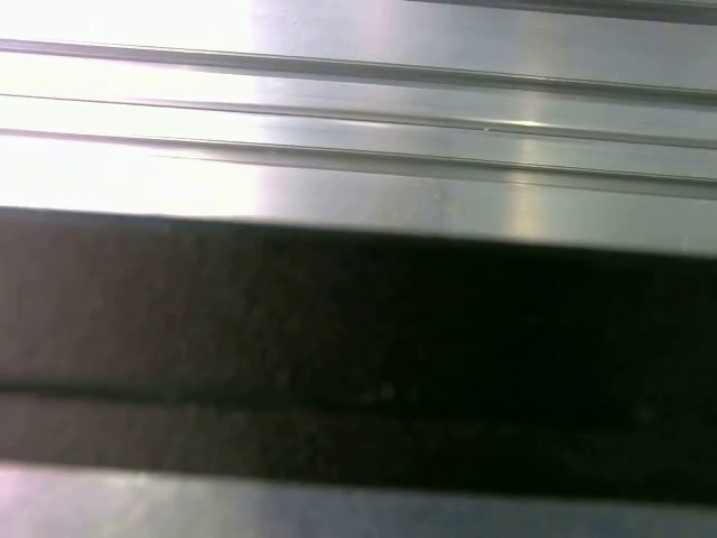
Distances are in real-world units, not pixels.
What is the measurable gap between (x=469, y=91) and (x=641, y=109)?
0.076 m

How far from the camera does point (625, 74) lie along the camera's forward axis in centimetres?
19.3

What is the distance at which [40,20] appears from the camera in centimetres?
18.7

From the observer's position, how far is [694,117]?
0.630ft

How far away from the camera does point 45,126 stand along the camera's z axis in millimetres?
188

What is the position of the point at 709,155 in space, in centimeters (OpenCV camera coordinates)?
(15.4, -5.2, 19.1)

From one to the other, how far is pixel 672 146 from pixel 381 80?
0.429 ft

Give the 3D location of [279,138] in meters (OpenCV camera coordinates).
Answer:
(-0.034, -0.059, 0.192)

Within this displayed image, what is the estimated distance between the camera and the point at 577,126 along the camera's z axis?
19.3 centimetres

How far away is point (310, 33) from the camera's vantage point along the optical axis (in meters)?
0.191

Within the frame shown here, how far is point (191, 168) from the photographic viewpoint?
18.9 cm

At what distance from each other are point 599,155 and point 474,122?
56mm

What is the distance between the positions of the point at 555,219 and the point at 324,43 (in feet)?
0.405

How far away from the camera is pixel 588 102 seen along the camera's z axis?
19.4cm

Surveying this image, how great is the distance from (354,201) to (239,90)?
0.231 feet

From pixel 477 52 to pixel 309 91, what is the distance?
0.076 m

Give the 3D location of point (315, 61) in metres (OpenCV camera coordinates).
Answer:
(-0.018, -0.093, 0.191)

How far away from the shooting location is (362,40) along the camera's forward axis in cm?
19.3
